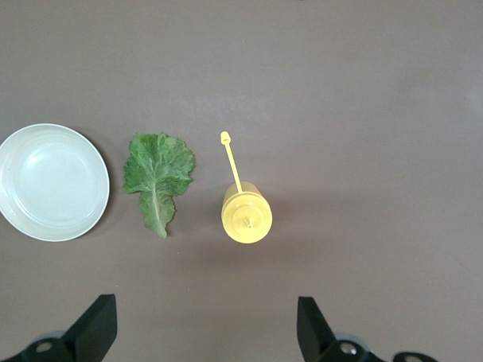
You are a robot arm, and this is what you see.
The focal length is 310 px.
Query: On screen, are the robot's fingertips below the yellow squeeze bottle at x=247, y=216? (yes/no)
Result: yes
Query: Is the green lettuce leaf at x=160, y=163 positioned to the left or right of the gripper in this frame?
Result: left
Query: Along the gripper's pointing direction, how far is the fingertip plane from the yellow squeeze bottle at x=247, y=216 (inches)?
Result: 8.1
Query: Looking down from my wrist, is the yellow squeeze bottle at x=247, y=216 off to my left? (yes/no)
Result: no
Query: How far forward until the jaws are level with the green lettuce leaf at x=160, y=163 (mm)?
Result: 363
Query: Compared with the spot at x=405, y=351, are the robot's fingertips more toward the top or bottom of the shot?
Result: top
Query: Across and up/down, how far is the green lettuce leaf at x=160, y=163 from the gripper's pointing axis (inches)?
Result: left 4.0 and up 2.6
